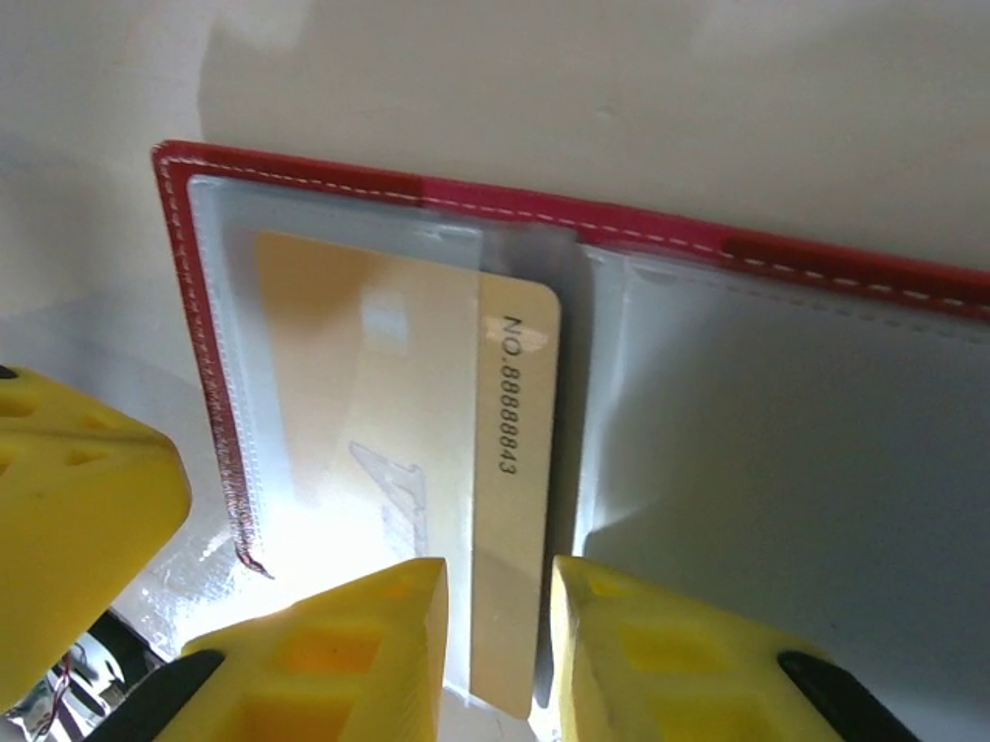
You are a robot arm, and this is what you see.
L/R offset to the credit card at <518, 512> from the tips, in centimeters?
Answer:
right 0.3 cm
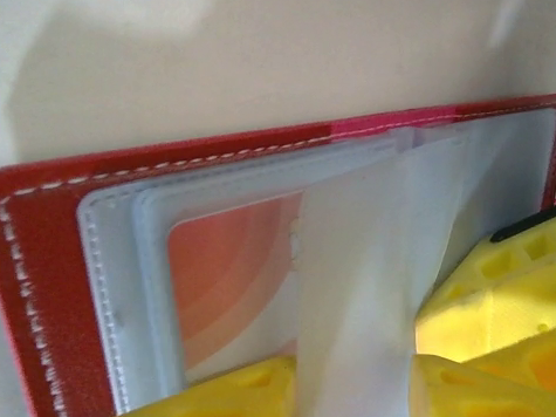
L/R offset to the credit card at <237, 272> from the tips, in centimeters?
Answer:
left 2.2 cm
